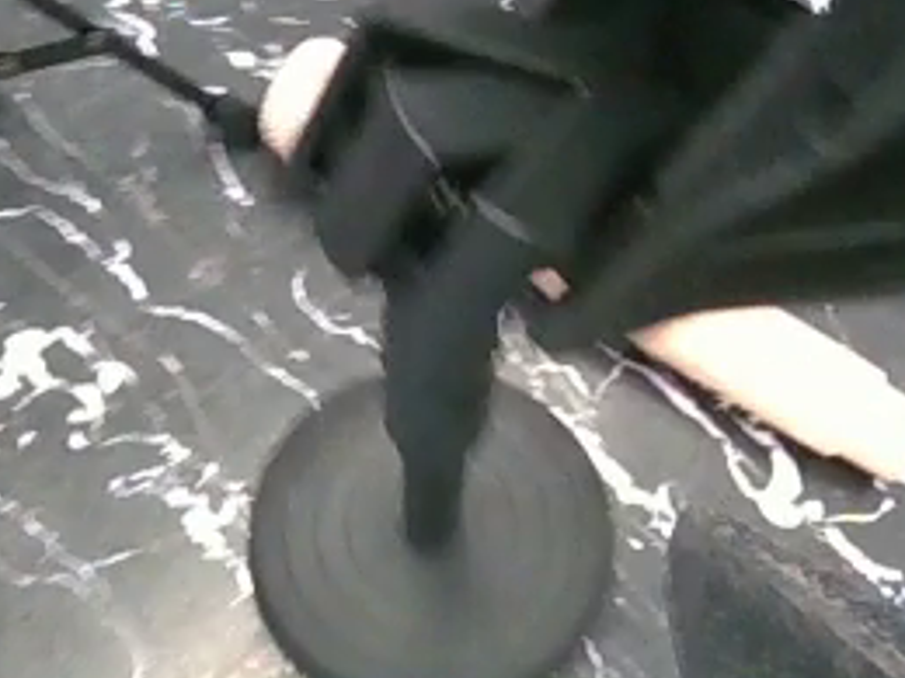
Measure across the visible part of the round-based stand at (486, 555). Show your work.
Real size ≈ 11.2 cm
Edges: (250, 543), (615, 563)
Size in pixels = sqrt((615 - 250)^2 + (563 - 543)^2) = 366 px
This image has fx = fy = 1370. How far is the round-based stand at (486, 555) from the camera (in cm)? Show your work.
Distance = focal length * real size / size in pixels = 1370 * 11.2 / 366 = 41.9 cm
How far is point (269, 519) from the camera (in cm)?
42.2
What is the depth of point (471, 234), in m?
0.198
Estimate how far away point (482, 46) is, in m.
0.209
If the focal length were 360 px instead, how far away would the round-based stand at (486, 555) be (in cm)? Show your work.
Distance = focal length * real size / size in pixels = 360 * 11.2 / 366 = 11.0 cm
